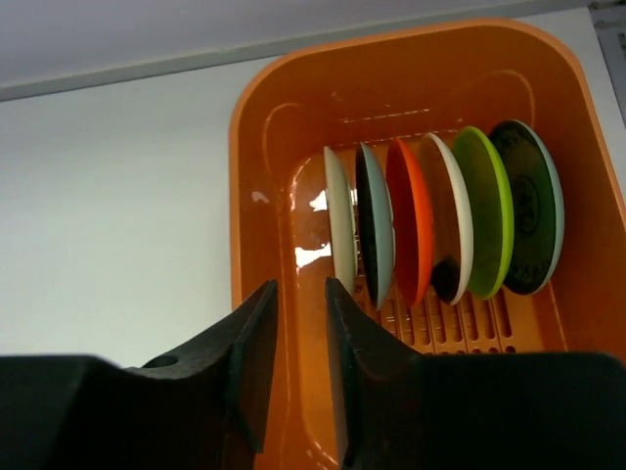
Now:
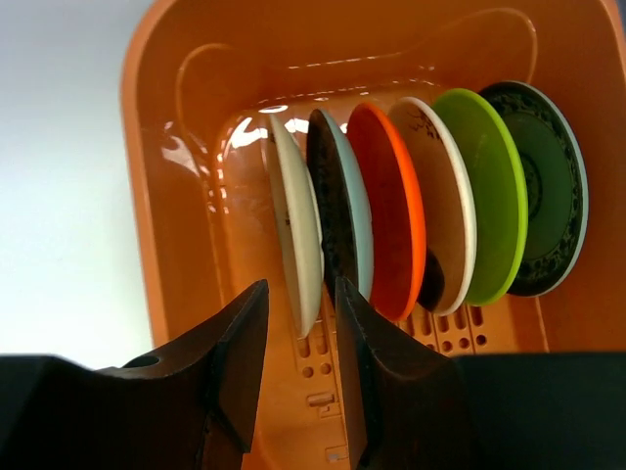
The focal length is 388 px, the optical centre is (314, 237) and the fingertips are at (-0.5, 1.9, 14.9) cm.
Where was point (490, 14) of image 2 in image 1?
[495, 75]
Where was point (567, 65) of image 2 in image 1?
[554, 109]
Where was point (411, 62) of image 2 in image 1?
[442, 115]
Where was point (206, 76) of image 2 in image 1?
[285, 126]
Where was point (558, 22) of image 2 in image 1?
[543, 78]
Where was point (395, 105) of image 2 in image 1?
[421, 142]
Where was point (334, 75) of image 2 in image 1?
[381, 127]
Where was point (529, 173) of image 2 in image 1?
[531, 192]
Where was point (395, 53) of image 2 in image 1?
[427, 108]
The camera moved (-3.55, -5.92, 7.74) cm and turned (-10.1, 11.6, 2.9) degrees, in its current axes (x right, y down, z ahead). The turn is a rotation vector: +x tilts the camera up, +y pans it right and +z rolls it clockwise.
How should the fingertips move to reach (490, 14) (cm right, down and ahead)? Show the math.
In image 1: (495, 75)
Lens distortion: small
With the camera's turn undone = (495, 75) rotated by (10.1, -11.6, -2.9) degrees = (408, -5)
Shift in x = 408 − 490 = -82 px
Pixels from centre = 408 − 314 = 94 px
Depth = (focal length × move right − pixels from centre × move ahead) / shift = (388 × (-3.55) − 94 × 7.74) / (-82) = (-1377.4 − 727.56) / (-82) = -2104.96 / (-82) = 25.7 cm
Right of the camera ≈ 11.8 cm
Down from the camera ≈ -15.0 cm
From the fingertips = (right, down, depth) − fingertips = (11.8, -15.0, 25.7) − (-0.5, 1.9, 14.9) = (12.3, -16.9, 10.8) cm
Between the fingers? no
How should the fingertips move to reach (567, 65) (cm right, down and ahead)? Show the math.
In image 1: (554, 109)
Lens distortion: small
With the camera's turn undone = (554, 109) rotated by (10.1, -11.6, -2.9) degrees = (462, 35)
Shift in x = 462 − 567 = -105 px
Pixels from centre = 462 − 314 = 148 px
Depth = (focal length × move right − pixels from centre × move ahead) / shift = (388 × (-3.55) − 148 × 7.74) / (-105) = (-1377.4 − 1145.52) / (-105) = -2522.92 / (-105) = 24.0 cm
Right of the camera ≈ 15.8 cm
Down from the camera ≈ -10.9 cm
From the fingertips = (right, down, depth) − fingertips = (15.8, -10.9, 24.0) − (-0.5, 1.9, 14.9) = (16.3, -12.8, 9.1) cm
Between the fingers? no
